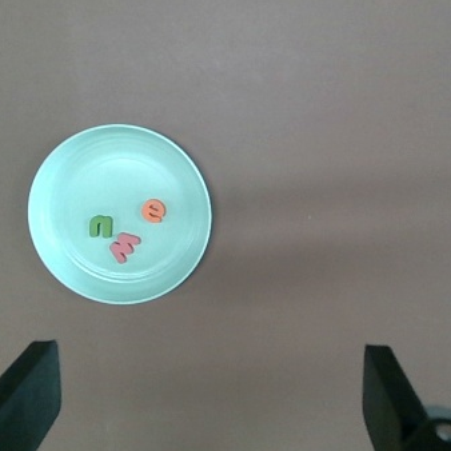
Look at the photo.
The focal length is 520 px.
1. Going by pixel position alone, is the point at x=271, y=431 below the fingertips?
Yes.
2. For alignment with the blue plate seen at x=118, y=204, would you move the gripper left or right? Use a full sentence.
To line up with the blue plate, the gripper must shift left.
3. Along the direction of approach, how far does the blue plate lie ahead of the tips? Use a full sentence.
Ignoring sideways offset, the blue plate is ahead of the fingertips along the gripper's axis by 417 millimeters.
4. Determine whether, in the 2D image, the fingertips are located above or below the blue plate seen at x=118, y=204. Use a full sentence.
In the 2D image, the fingertips are below the blue plate seen at x=118, y=204.
